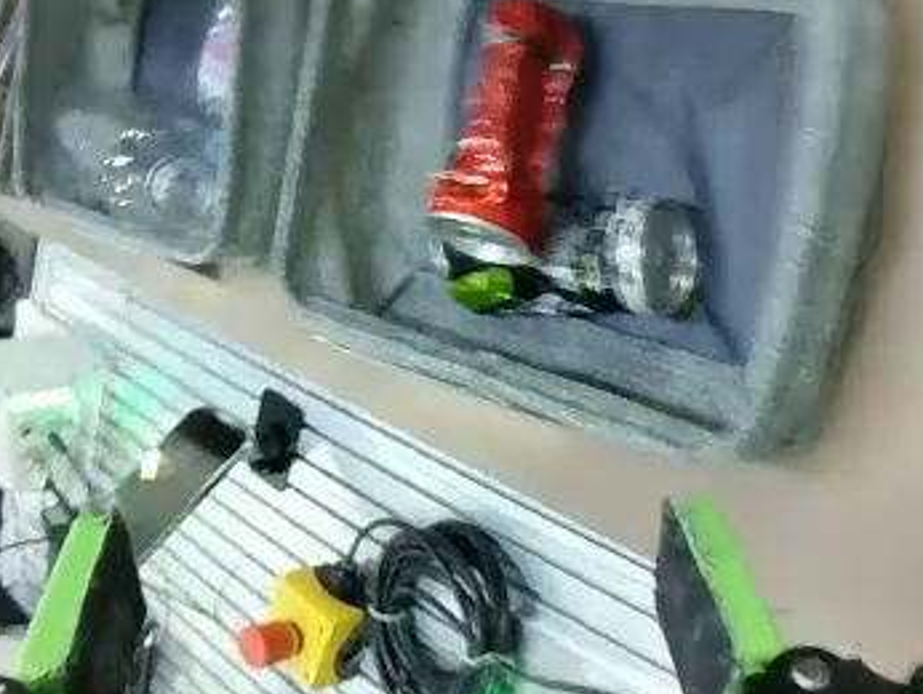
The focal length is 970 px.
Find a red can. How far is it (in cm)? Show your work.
Location: (492, 190)
Endpoints: (466, 121), (560, 141)
Apparent span = √((560 − 466)² + (141 − 121)²) = 96 px
Actual span ≈ 4.8 cm
Depth = focal length × actual span / apparent span = 970 × 4.8 / 96 = 48.5 cm
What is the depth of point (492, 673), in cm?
65.3
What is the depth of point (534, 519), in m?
0.679
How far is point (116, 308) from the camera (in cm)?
107.6
